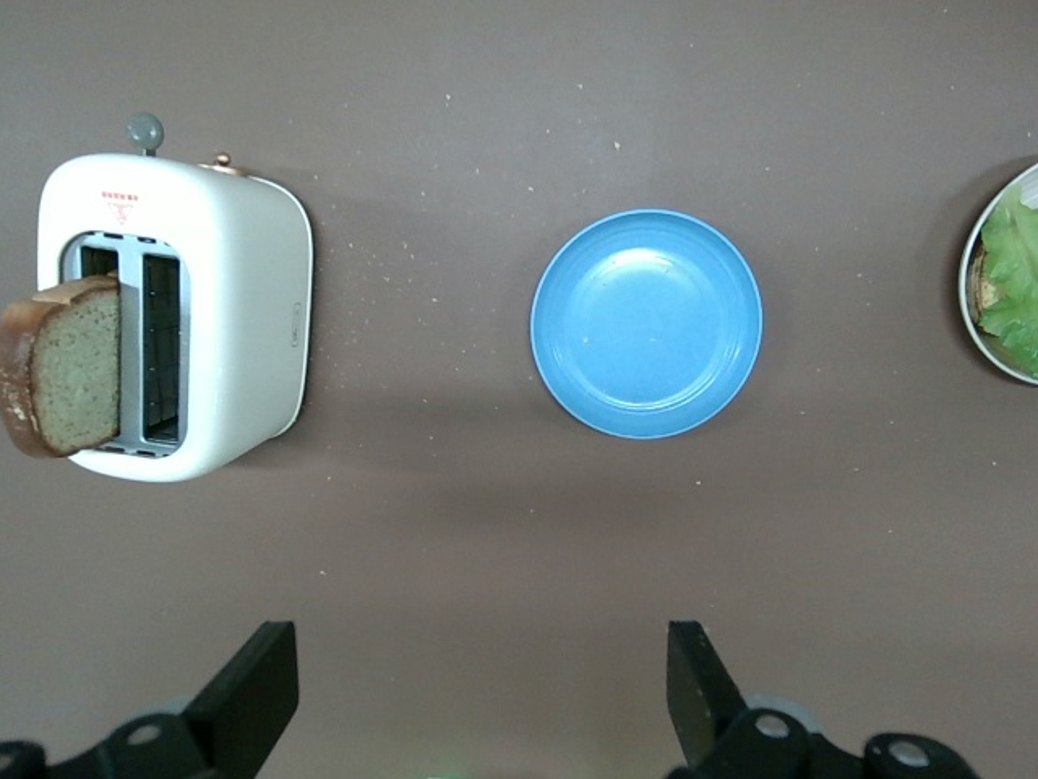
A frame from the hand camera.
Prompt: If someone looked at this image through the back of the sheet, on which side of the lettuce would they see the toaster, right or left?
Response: Right.

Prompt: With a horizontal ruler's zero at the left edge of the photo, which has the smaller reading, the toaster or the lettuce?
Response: The toaster.

